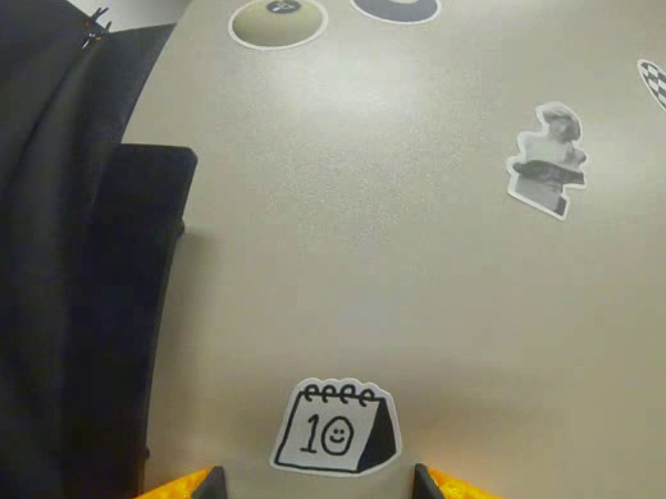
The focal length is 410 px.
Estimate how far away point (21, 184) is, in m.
0.160
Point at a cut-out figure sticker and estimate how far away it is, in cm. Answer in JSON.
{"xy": [548, 160], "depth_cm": 15.2}
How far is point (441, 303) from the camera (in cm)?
14.8
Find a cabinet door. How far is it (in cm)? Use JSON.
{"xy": [446, 271], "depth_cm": 14.9}
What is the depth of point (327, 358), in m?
0.148
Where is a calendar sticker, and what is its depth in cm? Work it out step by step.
Position in the image: (334, 427)
Edges: (283, 420), (399, 434)
Span in the image = √((399 - 283)² + (434 - 420)²) = 117 px
Real span ≈ 4.4 cm
Depth = focal length × real span / span in the image = 410 × 4.4 / 117 = 15.4 cm
